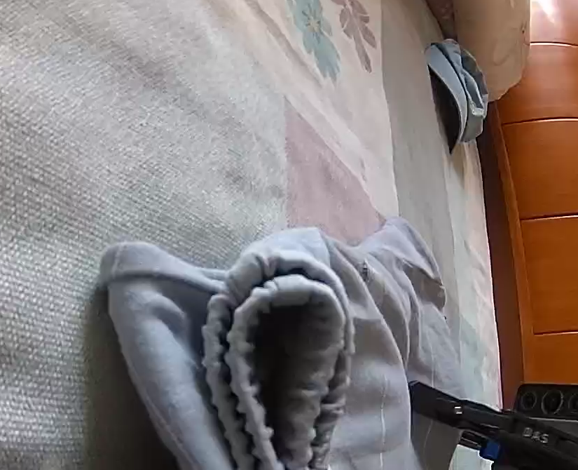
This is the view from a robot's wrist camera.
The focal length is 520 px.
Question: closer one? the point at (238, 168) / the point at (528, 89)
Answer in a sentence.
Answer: The nearer one is the point at (238, 168).

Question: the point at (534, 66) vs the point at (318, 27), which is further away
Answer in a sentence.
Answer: The point at (534, 66) sits farther back.

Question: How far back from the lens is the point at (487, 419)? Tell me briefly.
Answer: Estimated at 12.6 in.

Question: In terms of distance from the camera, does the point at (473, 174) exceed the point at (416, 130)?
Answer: yes

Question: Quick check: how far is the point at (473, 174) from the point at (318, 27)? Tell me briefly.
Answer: About 30.3 in.

